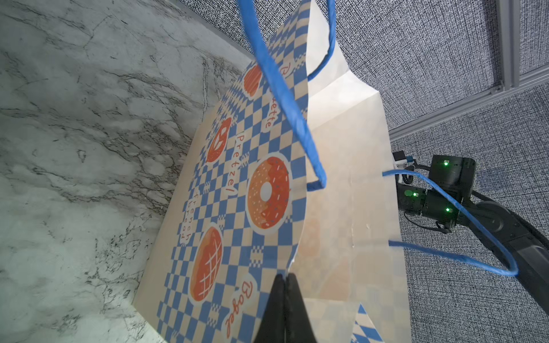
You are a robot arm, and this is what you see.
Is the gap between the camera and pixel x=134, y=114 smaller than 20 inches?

Yes

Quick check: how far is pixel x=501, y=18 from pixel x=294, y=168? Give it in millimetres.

Estimated: 675 millimetres.

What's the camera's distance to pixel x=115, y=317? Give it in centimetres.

Looks like 23.3 centimetres.

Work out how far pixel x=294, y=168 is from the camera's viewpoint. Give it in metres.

Estimated at 0.103 metres.

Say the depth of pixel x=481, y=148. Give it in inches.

25.9 inches.

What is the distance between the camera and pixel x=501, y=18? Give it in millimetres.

About 432 millimetres.

